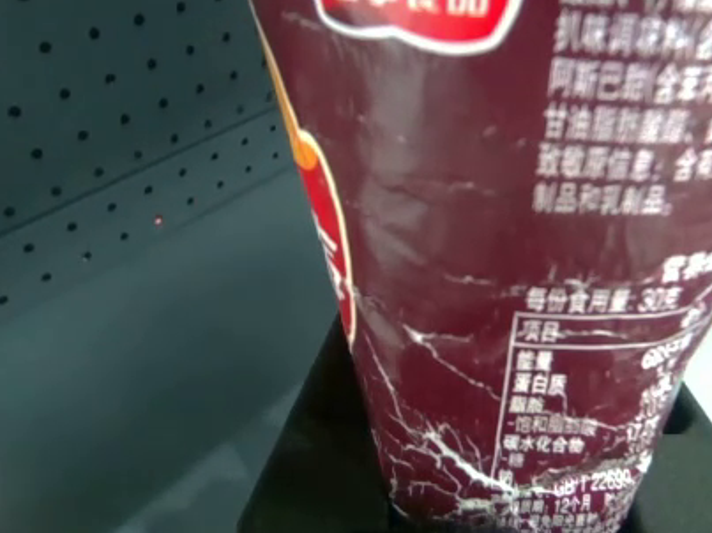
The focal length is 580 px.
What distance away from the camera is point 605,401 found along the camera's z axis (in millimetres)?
56

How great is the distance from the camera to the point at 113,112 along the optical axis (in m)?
0.339

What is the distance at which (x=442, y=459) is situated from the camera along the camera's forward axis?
66mm

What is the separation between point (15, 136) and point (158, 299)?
0.118m

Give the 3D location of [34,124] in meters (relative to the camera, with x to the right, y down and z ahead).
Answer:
(-0.158, -0.070, 0.314)

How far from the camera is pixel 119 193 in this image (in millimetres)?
368

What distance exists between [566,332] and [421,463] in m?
0.026

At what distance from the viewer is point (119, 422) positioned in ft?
1.057

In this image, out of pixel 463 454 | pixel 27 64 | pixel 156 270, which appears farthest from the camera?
pixel 156 270

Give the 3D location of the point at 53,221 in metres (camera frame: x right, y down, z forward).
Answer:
(-0.166, -0.025, 0.348)

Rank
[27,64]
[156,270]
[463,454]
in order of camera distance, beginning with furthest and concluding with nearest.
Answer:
1. [156,270]
2. [27,64]
3. [463,454]

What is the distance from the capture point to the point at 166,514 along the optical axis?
285 millimetres

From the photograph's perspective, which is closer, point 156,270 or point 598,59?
point 598,59

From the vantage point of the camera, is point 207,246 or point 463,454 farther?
point 207,246

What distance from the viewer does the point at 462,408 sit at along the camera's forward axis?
6.0cm

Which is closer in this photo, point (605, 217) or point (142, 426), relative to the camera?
point (605, 217)

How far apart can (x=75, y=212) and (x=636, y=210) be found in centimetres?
35.9

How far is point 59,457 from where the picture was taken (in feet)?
1.010

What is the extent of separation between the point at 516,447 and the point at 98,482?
0.291 m

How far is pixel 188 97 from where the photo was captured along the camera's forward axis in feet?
1.200

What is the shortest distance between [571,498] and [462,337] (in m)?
0.028

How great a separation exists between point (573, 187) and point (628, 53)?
10mm

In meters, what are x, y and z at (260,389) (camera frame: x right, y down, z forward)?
(-0.054, 0.071, 0.341)
